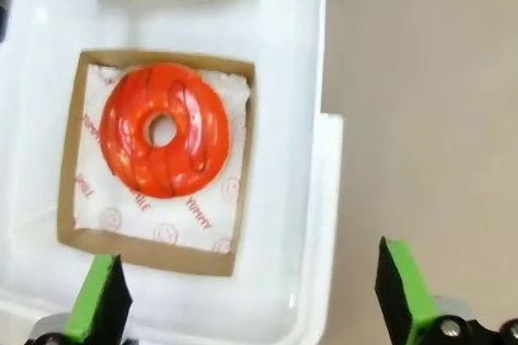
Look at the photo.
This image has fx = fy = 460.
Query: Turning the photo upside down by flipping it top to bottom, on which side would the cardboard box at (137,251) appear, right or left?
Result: left
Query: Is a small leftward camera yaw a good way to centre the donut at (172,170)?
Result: yes
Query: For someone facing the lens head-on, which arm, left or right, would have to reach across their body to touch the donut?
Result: left
